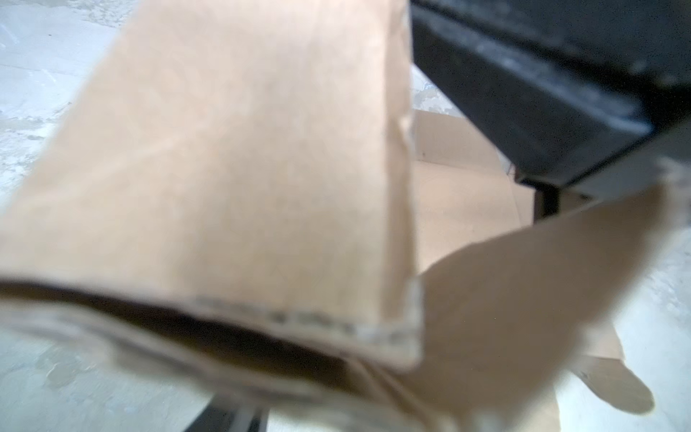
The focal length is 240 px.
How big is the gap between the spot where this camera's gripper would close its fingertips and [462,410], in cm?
4.9

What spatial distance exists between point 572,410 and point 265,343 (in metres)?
0.224

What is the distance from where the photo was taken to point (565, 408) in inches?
6.41

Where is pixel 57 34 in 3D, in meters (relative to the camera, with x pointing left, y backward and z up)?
(0.288, -0.252, 0.171)

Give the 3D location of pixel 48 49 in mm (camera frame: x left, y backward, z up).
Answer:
(285, -243, 150)

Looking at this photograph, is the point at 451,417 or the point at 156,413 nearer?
the point at 451,417

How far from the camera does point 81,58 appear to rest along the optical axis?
0.243 m

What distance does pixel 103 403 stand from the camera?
0.135 m

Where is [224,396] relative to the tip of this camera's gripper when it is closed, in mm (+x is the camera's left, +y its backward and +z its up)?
(28, 29, 3)

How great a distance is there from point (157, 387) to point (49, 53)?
318 millimetres

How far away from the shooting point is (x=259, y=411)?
80 millimetres

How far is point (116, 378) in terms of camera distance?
0.140 meters

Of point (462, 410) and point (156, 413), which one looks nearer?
point (462, 410)

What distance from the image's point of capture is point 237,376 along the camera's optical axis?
0.212 feet

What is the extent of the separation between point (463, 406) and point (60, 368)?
0.209 metres

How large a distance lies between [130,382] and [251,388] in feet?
0.405

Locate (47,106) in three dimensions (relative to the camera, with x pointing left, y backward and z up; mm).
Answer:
(252, -214, 85)

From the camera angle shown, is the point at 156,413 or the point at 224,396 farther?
the point at 156,413

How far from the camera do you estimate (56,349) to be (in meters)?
0.142

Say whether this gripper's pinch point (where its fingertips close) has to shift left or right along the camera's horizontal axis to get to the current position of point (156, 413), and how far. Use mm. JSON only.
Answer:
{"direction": "left", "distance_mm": 97}

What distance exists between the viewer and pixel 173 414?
5.37 inches

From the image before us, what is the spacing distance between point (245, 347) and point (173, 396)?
0.395ft

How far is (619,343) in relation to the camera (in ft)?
0.611

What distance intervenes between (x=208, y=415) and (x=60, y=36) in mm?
385
